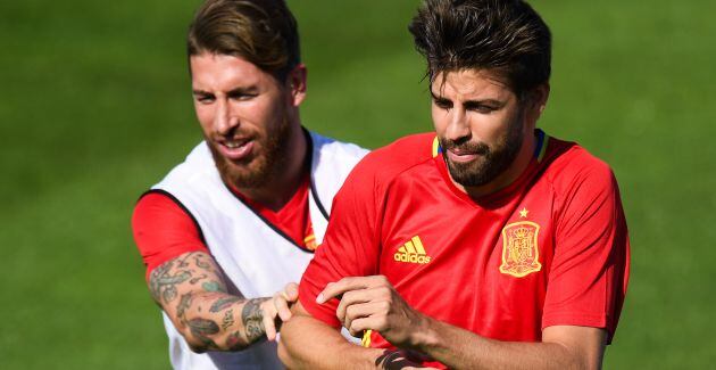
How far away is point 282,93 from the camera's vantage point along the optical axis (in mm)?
15852

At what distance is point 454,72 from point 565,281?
1.00 m

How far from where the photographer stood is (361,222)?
12.2 m

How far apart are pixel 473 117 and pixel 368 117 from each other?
1202 inches

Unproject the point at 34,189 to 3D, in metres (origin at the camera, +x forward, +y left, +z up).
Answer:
(37.31, 4.37, -0.06)

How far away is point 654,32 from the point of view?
47.9 m

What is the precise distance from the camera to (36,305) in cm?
3147

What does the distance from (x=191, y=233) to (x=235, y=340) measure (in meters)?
1.46

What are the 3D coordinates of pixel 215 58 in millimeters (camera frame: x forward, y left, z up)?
(15289, 789, 698)

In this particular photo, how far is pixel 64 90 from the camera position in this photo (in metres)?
43.8

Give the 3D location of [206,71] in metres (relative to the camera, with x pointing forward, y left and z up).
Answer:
(15.27, 0.84, 0.63)

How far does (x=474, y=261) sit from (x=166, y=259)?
3186mm

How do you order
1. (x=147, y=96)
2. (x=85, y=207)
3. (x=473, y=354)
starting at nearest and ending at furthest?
(x=473, y=354) < (x=85, y=207) < (x=147, y=96)

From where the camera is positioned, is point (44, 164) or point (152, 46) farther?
point (152, 46)

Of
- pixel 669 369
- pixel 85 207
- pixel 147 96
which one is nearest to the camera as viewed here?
pixel 669 369

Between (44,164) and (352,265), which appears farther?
(44,164)

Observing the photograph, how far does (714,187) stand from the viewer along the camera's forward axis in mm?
36062

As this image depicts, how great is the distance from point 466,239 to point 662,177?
83.5 feet

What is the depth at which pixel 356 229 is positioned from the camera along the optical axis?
40.0ft

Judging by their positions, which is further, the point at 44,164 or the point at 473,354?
the point at 44,164

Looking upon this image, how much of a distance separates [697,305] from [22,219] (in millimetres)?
9810

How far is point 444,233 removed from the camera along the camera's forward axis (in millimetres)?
12180

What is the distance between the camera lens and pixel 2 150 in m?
39.3
